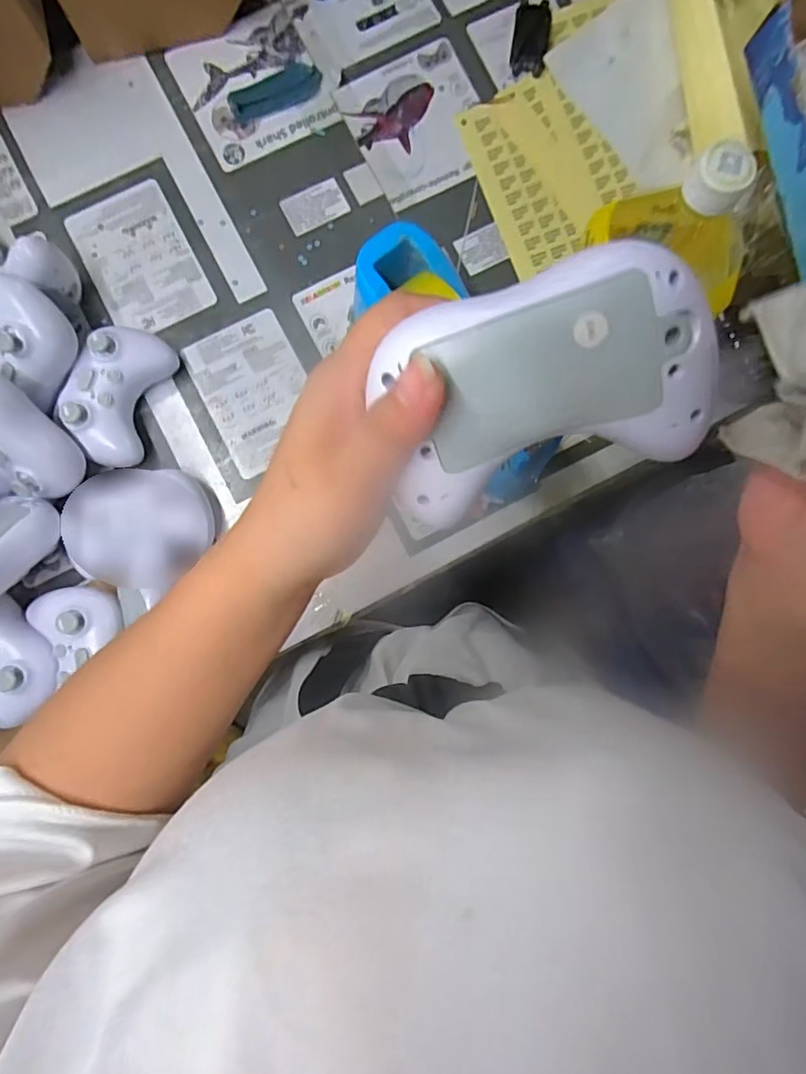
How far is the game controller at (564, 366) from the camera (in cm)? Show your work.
Opposite edges: (366, 405), (707, 305)
True size ≈ 11.5 cm
Size in pixels = √((707 − 366)² + (405 − 305)²) = 355 px
Focal length ≈ 540 px
Distance = focal length × true size ÷ size in pixels = 540 × 11.5 ÷ 355 = 17.5 cm
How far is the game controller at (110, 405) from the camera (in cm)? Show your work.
Opposite edges: (139, 330), (89, 460)
True size ≈ 11.5 cm
Size in pixels = √((139 − 89)² + (460 − 330)²) = 139 px
Distance = focal length × true size ÷ size in pixels = 540 × 11.5 ÷ 139 = 44.7 cm
